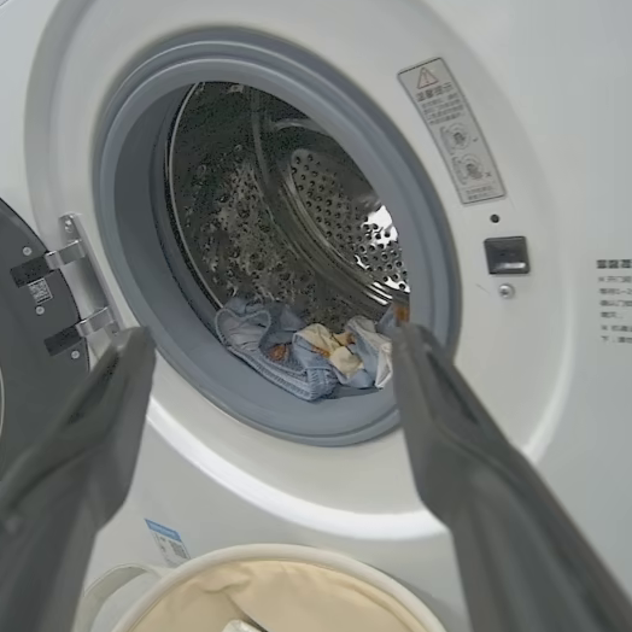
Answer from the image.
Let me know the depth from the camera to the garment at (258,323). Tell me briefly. Somewhere near 61.0 centimeters.
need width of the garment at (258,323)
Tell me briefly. Around 6.8 centimeters, I'd say.
